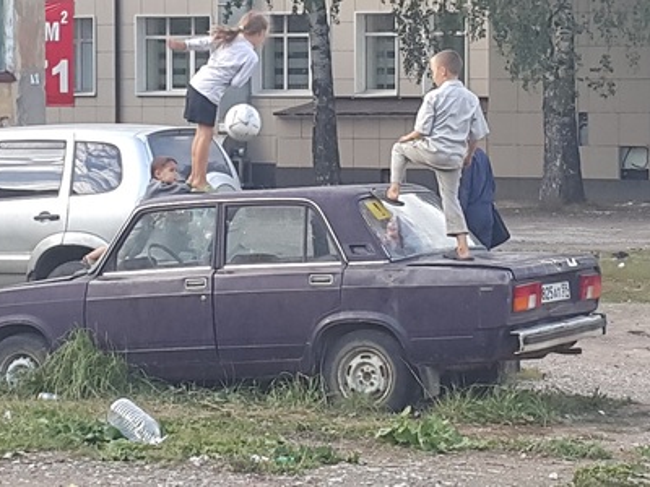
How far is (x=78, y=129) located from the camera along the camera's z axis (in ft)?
47.0

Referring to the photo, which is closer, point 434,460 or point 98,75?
point 434,460

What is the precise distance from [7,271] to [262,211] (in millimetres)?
3593

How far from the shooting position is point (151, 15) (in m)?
38.6

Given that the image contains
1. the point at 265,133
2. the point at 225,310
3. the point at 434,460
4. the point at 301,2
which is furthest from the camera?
the point at 265,133

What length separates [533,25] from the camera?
29.5 meters

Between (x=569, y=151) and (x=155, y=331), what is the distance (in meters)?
21.2

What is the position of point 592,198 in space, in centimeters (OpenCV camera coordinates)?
(516, -86, 3431)

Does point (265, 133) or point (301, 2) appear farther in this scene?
point (265, 133)

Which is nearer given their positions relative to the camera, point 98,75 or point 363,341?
point 363,341

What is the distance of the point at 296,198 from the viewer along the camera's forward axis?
11169 millimetres

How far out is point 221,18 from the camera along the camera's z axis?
36.3m

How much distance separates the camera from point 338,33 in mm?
37043

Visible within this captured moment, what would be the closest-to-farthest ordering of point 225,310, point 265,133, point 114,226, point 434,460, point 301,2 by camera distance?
point 434,460 < point 225,310 < point 114,226 < point 301,2 < point 265,133

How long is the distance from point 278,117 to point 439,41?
23.4ft

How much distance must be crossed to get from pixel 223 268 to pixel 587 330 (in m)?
2.30

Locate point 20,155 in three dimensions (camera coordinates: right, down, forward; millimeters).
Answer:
(-2438, -709, 14382)

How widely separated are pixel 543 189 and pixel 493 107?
3.26 metres

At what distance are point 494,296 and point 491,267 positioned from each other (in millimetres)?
269

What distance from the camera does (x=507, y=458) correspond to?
9.50m

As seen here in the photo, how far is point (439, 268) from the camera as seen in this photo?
10.6 metres

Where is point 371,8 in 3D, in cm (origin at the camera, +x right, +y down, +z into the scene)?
(95, -482, 3661)

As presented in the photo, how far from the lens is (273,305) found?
430 inches
